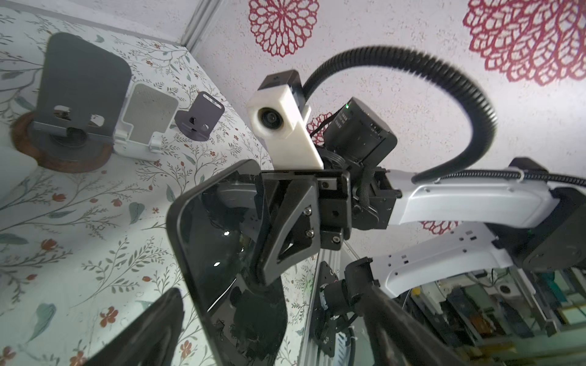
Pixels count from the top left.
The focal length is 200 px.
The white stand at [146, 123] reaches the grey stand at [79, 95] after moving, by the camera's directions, 1.2 cm left, 0.5 cm up and 9.6 cm back.
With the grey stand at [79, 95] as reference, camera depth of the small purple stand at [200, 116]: farther.
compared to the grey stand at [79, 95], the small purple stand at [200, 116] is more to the right in this shot.
